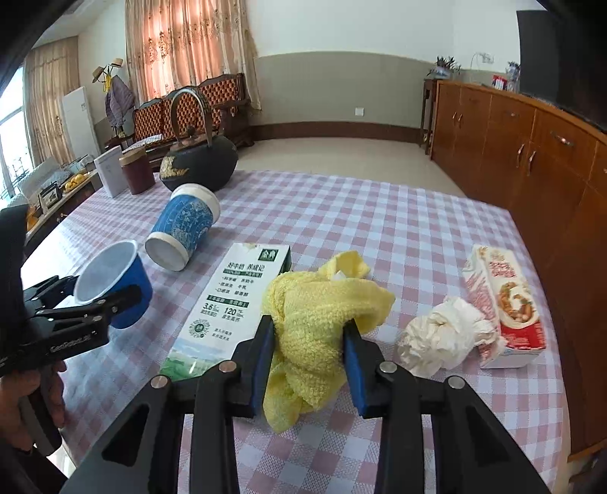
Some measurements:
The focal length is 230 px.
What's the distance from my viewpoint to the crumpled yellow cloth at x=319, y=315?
10 cm.
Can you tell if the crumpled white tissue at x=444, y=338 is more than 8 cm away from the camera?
Yes.
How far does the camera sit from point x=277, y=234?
26 cm.
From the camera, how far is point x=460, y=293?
18 cm.
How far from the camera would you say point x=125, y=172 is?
39 cm.
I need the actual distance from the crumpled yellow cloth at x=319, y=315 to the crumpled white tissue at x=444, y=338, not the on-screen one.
8 cm.
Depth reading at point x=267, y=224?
28 cm.
